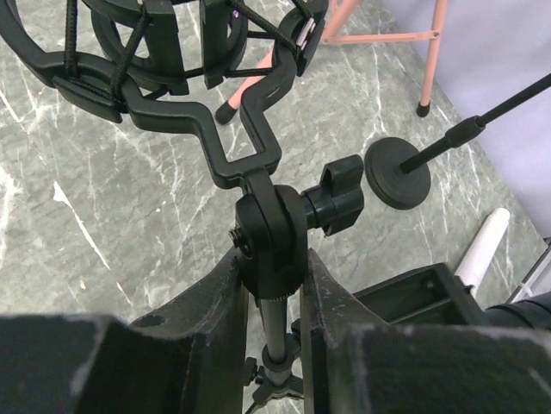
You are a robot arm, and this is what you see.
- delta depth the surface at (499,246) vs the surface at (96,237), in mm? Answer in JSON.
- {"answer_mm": 205}
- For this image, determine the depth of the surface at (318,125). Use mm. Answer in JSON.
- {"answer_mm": 513}
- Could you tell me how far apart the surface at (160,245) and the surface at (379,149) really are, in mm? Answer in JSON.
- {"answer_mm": 322}
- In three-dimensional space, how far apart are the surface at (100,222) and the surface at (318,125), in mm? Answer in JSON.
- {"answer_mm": 300}
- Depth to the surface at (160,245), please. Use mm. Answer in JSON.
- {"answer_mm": 388}
